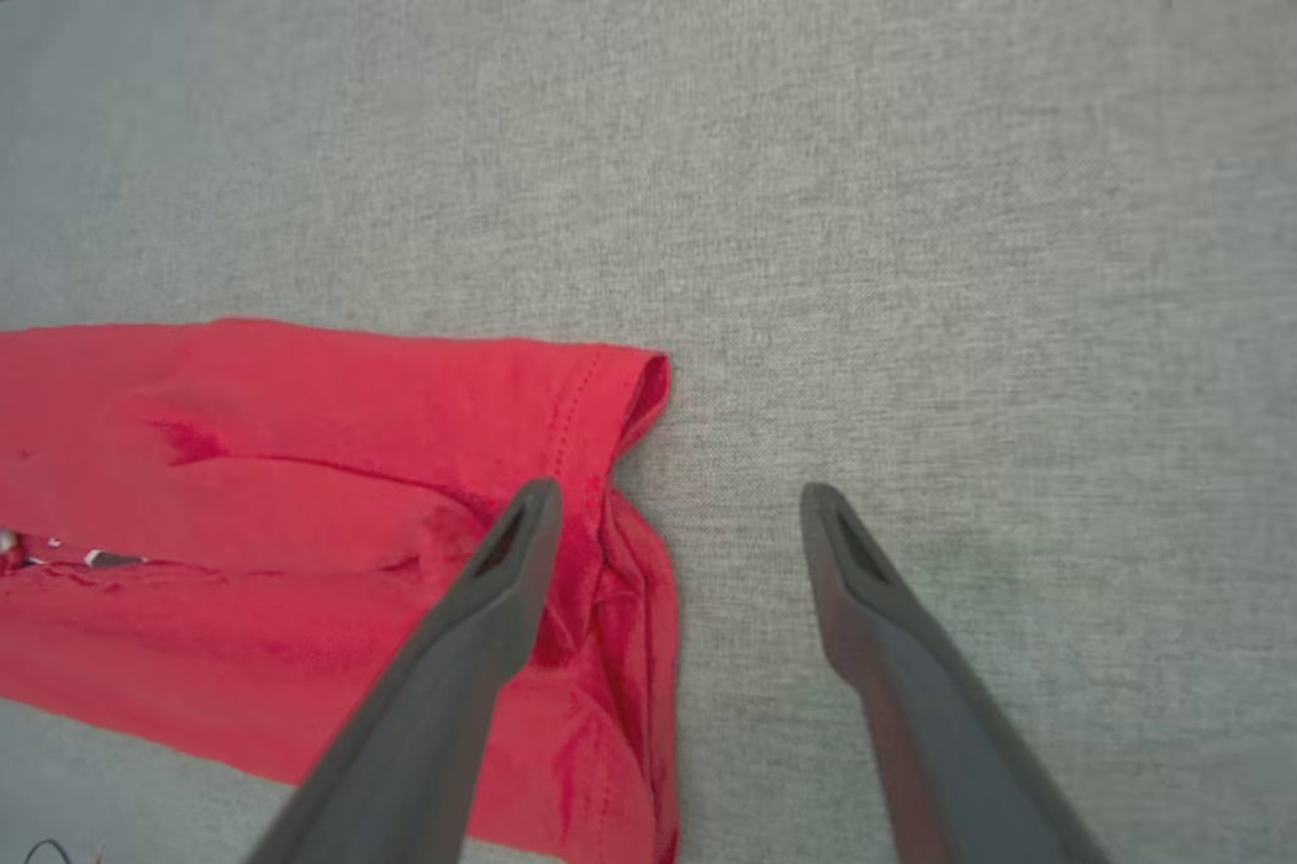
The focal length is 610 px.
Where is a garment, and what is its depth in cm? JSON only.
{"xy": [289, 464], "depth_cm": 17.5}
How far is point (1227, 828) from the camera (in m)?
0.11
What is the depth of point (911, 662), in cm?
7.4
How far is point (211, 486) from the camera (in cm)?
18.1
